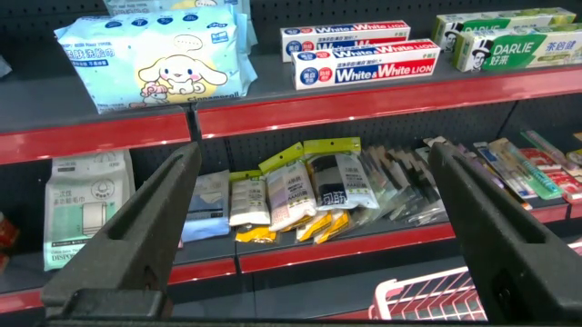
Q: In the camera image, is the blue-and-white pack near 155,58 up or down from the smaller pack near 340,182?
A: Up.
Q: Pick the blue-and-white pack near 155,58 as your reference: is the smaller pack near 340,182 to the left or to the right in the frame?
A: Right.
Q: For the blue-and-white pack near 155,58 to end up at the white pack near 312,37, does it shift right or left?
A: Right.
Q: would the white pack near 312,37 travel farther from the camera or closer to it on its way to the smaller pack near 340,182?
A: Farther.
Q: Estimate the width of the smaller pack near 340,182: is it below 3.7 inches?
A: No.
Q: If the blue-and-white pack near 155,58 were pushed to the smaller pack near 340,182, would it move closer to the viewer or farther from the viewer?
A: Farther.
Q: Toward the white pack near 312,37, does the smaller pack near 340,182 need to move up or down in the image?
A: Up.
